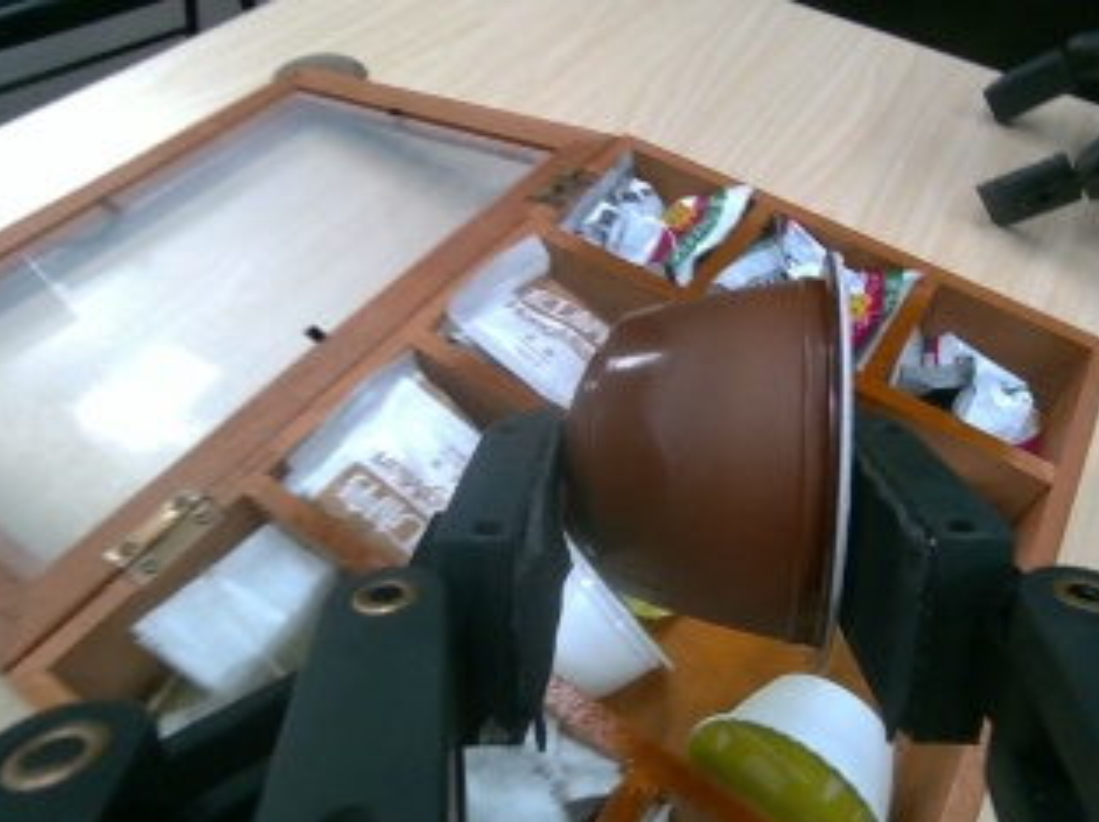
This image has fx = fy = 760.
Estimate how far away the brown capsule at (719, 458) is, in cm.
9.4
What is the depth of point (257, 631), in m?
0.181
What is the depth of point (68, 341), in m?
0.283
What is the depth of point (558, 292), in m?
0.264
